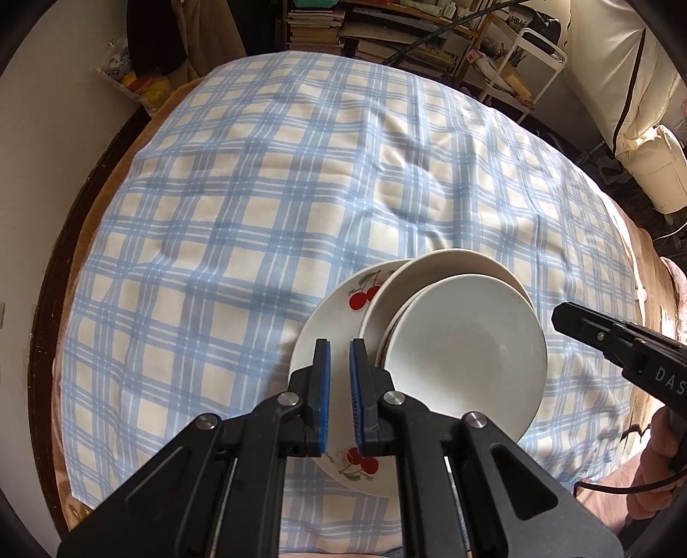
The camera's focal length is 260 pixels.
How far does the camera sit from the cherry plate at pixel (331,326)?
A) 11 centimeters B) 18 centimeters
B
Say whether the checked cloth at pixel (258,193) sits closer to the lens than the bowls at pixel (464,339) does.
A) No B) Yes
A
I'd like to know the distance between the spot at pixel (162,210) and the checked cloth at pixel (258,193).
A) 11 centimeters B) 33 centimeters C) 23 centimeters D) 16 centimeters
A
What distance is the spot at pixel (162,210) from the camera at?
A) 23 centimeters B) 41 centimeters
A
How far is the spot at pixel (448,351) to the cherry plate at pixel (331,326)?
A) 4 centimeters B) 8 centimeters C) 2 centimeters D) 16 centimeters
B
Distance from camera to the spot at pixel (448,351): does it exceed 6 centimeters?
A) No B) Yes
B
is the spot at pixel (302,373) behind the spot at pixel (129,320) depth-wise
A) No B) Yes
A
